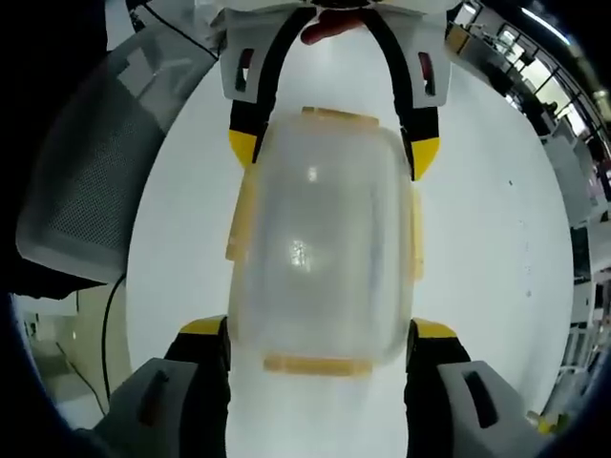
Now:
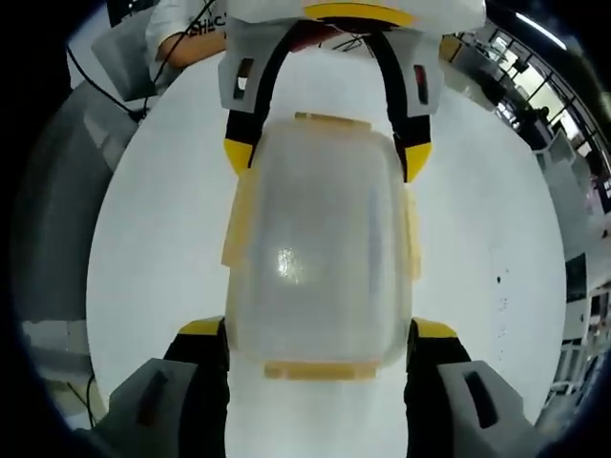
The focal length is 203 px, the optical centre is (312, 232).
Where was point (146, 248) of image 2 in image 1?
hidden
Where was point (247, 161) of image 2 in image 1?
moved
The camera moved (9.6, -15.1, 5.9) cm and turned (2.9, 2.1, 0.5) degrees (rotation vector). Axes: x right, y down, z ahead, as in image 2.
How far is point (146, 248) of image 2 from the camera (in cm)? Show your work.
Same point in image 1: hidden, so can't triangulate
Estimated depth ≈ 16.6 cm
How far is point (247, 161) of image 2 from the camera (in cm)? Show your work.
Same point in image 1: it moved, so can't triangulate
Estimated depth ≈ 13.1 cm
